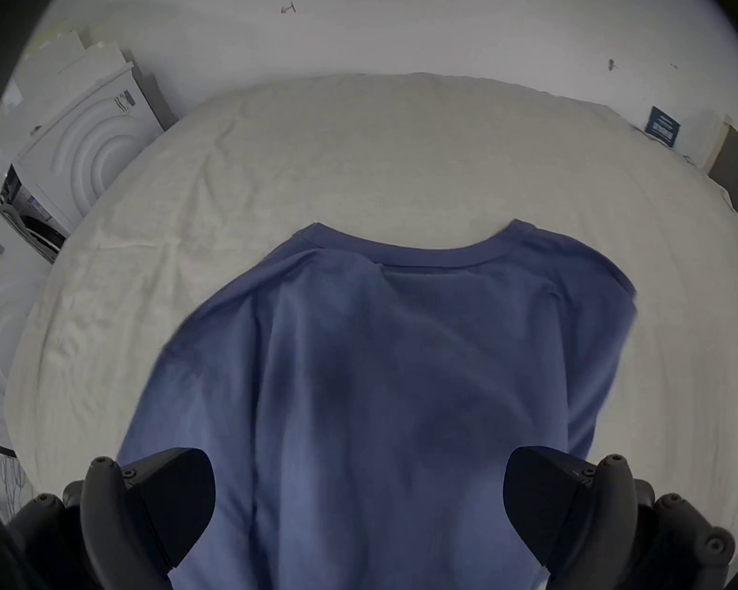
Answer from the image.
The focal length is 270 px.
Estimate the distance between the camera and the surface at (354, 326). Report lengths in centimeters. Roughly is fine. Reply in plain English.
18cm.
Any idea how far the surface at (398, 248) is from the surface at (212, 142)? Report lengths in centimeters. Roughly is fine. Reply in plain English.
Straight line: 47cm.
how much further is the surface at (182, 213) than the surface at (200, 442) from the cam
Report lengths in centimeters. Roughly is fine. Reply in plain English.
by 16cm
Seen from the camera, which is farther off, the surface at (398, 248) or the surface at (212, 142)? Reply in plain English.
The surface at (212, 142) sits farther back.
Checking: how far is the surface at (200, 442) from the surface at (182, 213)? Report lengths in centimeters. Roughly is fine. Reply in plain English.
About 30cm, straight-line.
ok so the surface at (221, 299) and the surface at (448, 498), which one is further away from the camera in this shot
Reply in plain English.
The surface at (221, 299) is further away.
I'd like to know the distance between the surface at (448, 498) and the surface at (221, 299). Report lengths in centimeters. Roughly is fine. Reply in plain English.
The distance is about 22cm.
